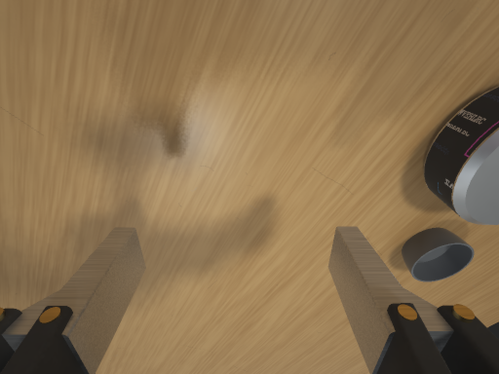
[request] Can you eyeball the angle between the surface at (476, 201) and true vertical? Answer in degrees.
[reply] 90 degrees
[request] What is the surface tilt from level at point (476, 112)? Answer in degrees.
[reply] 90 degrees
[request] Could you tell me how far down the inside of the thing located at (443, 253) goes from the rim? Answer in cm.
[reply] 1.7 centimeters
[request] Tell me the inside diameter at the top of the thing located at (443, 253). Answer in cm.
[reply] 4.6 centimeters
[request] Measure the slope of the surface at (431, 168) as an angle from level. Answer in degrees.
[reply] 90 degrees
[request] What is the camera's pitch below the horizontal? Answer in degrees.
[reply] 55 degrees
